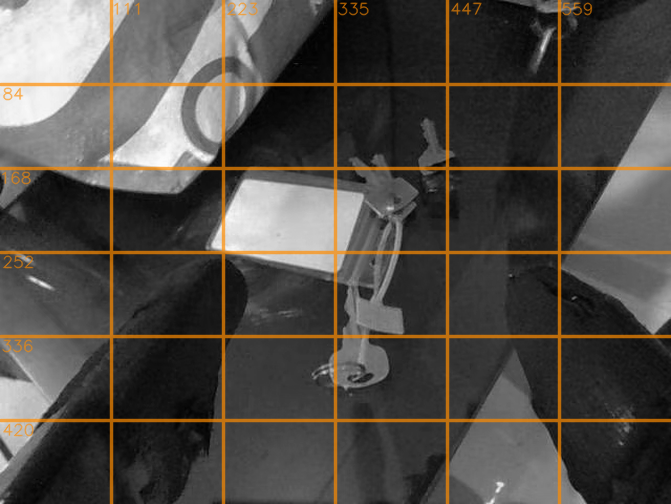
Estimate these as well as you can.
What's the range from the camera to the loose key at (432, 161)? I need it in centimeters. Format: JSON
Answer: {"estimate_cm": 24.4}
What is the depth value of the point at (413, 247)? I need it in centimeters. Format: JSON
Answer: {"estimate_cm": 22.8}
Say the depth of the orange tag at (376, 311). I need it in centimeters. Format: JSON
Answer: {"estimate_cm": 20.4}
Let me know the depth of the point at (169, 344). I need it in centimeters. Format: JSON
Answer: {"estimate_cm": 6.7}
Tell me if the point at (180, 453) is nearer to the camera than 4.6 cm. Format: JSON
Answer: {"estimate": false}
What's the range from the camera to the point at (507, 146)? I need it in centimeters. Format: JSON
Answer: {"estimate_cm": 24.4}
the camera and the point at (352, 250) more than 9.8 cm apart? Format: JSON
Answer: {"estimate": true}
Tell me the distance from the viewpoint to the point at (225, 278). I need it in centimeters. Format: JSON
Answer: {"estimate_cm": 8.9}
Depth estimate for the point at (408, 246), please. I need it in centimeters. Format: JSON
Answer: {"estimate_cm": 22.9}
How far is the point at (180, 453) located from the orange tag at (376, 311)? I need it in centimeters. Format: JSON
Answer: {"estimate_cm": 14.2}
